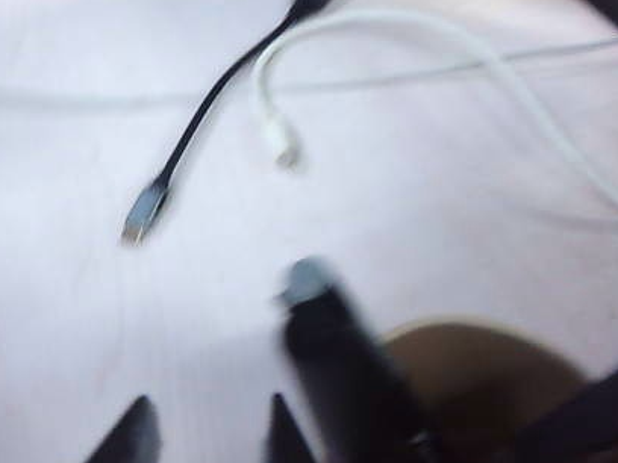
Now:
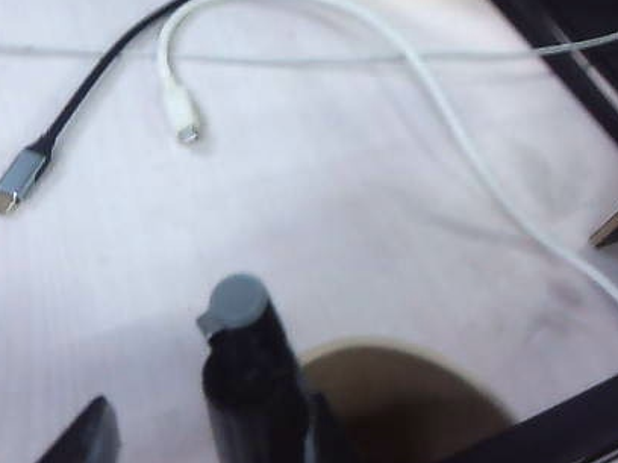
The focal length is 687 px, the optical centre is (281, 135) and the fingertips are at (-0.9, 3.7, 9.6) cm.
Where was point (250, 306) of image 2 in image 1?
[320, 281]
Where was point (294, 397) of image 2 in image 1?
[357, 348]
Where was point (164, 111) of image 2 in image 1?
[263, 140]
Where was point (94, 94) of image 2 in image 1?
[200, 133]
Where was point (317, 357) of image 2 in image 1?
[401, 334]
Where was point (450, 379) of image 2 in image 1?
[531, 350]
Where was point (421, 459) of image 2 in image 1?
[514, 427]
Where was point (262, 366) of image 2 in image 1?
[330, 327]
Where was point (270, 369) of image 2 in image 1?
[336, 328]
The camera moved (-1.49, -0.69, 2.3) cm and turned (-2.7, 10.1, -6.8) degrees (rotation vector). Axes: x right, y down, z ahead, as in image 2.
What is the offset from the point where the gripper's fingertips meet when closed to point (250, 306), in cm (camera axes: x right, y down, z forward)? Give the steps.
Match in image 1: (320, 281)
Lens distortion: small
With the camera's turn undone = (320, 281) rotated by (2.7, -10.1, 6.8) degrees = (183, 245)
Shift in x = 183 - 250 = -67 px
Pixels from centre = 183 - 281 = -98 px
Depth = (focal length · move right - pixels from centre · move ahead) / shift = (687 · (-1.49) - (-98) · 2.3) / (-67) = (-1023.63 - (-225.4)) / (-67) = -798.23 / (-67) = 11.9 cm
Right of the camera = (x - centre x) · depth / focal length = (250 - 281) · 11.9 / 687 = -0.5 cm
Down from the camera = (y - centre y) · depth / focal length = (306 - 135) · 11.9 / 687 = 3.0 cm
From the fingertips = (right, down, depth) - fingertips = (-0.5, 3.0, 11.9) - (-0.9, 3.7, 9.6) = (0.4, -0.7, 2.3) cm
Is that point where the fingertips would close? no
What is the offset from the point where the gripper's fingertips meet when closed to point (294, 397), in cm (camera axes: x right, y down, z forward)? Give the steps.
Match in image 1: (357, 348)
Lens distortion: small
With the camera's turn undone = (357, 348) rotated by (2.7, -10.1, 6.8) degrees = (212, 313)
Shift in y = 313 - 397 = -84 px
Pixels from centre = 313 - 135 = 178 px
Depth = (focal length · move down - pixels from centre · move ahead) / shift = (687 · (-0.69) - 178 · 2.3) / (-84) = (-474.03 - 409.4) / (-84) = -883.43 / (-84) = 10.5 cm
Right of the camera = (x - centre x) · depth / focal length = (294 - 281) · 10.5 / 687 = 0.2 cm
Down from the camera = (y - centre y) · depth / focal length = (397 - 135) · 10.5 / 687 = 4.0 cm
From the fingertips = (right, down, depth) - fingertips = (0.2, 4.0, 10.5) - (-0.9, 3.7, 9.6) = (1.1, 0.3, 0.9) cm
Is that point where the fingertips would close? maybe
